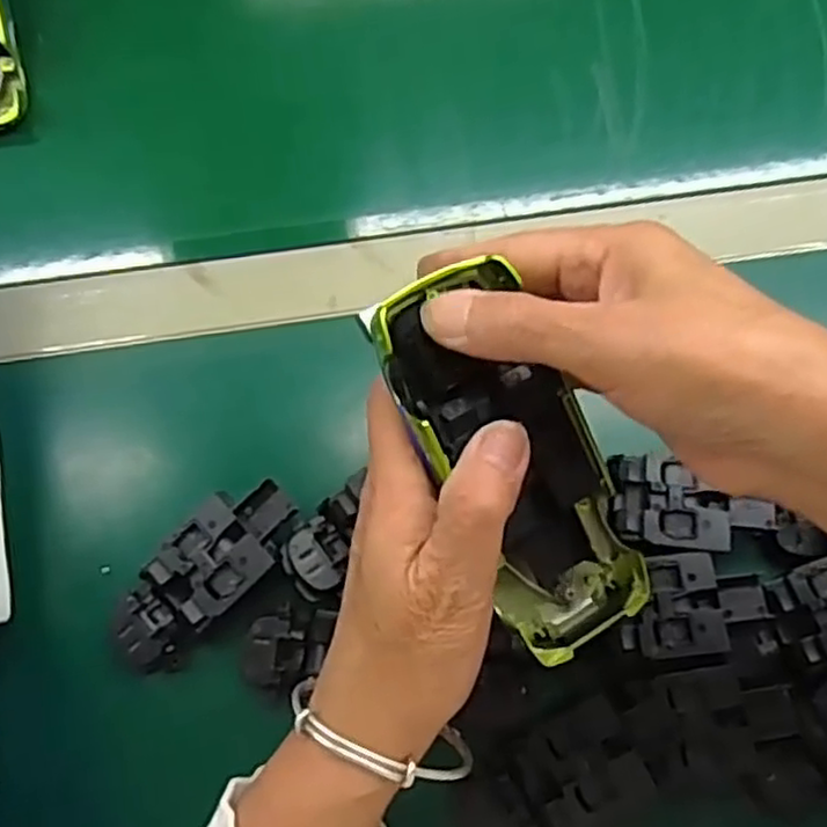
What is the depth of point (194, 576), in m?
0.353
